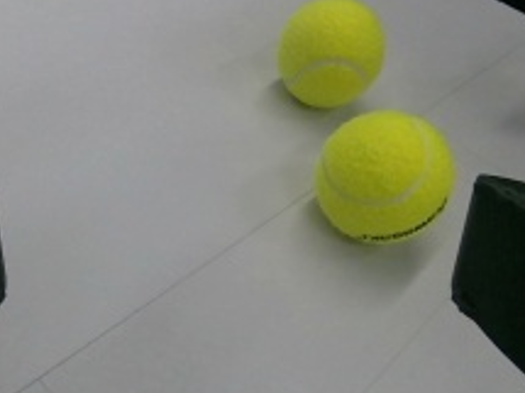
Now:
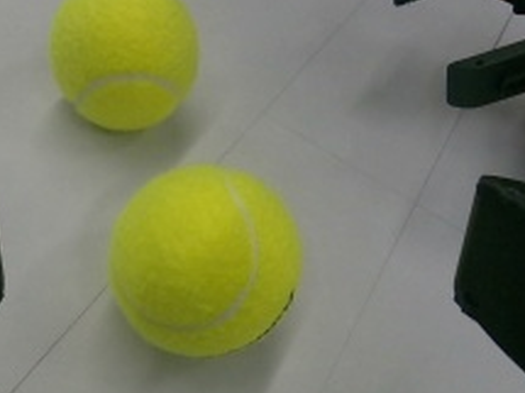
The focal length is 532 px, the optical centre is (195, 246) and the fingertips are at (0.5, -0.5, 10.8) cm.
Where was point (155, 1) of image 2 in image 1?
[364, 14]
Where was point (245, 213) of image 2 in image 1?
[424, 134]
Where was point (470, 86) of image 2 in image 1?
out of view
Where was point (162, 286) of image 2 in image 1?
[363, 171]
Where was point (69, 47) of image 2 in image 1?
[299, 38]
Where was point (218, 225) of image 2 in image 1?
[406, 137]
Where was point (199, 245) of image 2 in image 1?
[393, 147]
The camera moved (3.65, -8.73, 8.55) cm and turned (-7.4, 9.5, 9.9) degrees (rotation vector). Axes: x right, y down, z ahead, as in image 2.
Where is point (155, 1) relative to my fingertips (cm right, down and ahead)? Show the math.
In image 1: (364, 14)
Lens distortion: small
With the camera's turn undone = (364, 14) rotated by (7.4, -9.5, -9.9) degrees = (230, -83)
Disparity in y = -83 - 1 = -84 px
Pixels from centre = -83 - 246 = -329 px
Depth = (focal length · move down - pixels from centre · move ahead) / disparity = (532 · (-8.73) - (-329) · 8.55) / (-84) = (-4644.36 - (-2812.95)) / (-84) = -1831.41 / (-84) = 21.8 cm
Right of the camera = (x - centre x) · depth / focal length = (155 - 195) · 21.8 / 532 = -1.6 cm
Down from the camera = (y - centre y) · depth / focal length = (1 - 246) · 21.8 / 532 = -10.0 cm
Offset = (right, down, depth) - fingertips = (-1.6, -10.0, 21.8) - (0.5, -0.5, 10.8) = (-2.1, -9.5, 11.0) cm
Would the fingertips close on that exact spot? no
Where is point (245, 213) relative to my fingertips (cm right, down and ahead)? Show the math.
In image 1: (424, 134)
Lens distortion: small
With the camera's turn undone = (424, 134) rotated by (7.4, -9.5, -9.9) degrees = (305, 38)
Disparity in y = 38 - 213 = -175 px
Pixels from centre = 38 - 246 = -208 px
Depth = (focal length · move down - pixels from centre · move ahead) / disparity = (532 · (-8.73) - (-208) · 8.55) / (-175) = (-4644.36 - (-1778.4)) / (-175) = -2865.96 / (-175) = 16.4 cm
Right of the camera = (x - centre x) · depth / focal length = (245 - 195) · 16.4 / 532 = 1.5 cm
Down from the camera = (y - centre y) · depth / focal length = (213 - 246) · 16.4 / 532 = -1.0 cm
Offset = (right, down, depth) - fingertips = (1.5, -1.0, 16.4) - (0.5, -0.5, 10.8) = (1.0, -0.5, 5.6) cm
Would the fingertips close on that exact spot? no
